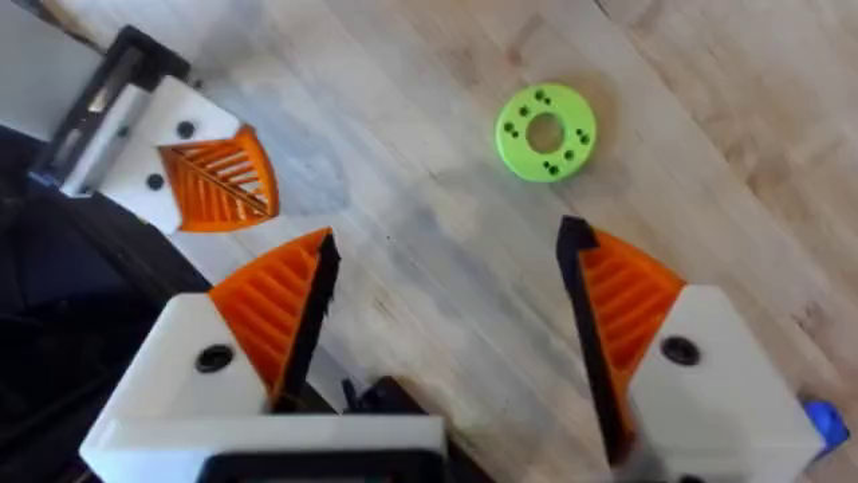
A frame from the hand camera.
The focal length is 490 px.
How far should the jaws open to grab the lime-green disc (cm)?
~8.9 centimeters
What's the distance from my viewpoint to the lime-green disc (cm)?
~44.5 centimeters
